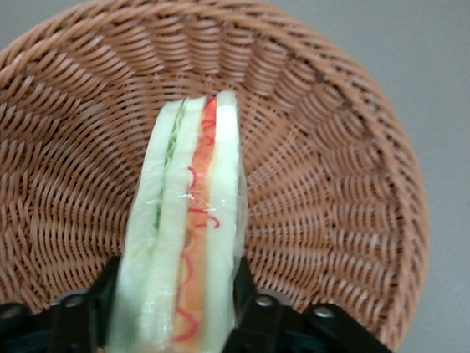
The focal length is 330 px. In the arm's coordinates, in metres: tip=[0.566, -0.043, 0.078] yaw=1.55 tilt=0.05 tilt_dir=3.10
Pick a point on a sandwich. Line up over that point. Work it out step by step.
Sandwich: pixel (186, 238)
Spot straight below the gripper: (180, 271)
Gap right in the image ≈ 0.004 m
Gap up in the image ≈ 0.021 m
Image right, in the arm's axes = (cos(yaw), sin(yaw)) = (cos(1.55), sin(1.55)) = (0.021, 1.000)
Image up, in the arm's axes = (-sin(yaw), cos(yaw)) = (-1.000, 0.021)
Move = gap right · image right + gap up · image up = 0.004 · (0.021, 1.000) + 0.021 · (-1.000, 0.021) = (-0.021, 0.004) m
Target = tip + move = (0.566, -0.043) + (-0.021, 0.004) = (0.545, -0.039) m
Length of the move = √((-0.021)² + 0.004²) = 0.021 m
Lined up already (within 0.02 m)? 0.021 ≥ 0.02, so no
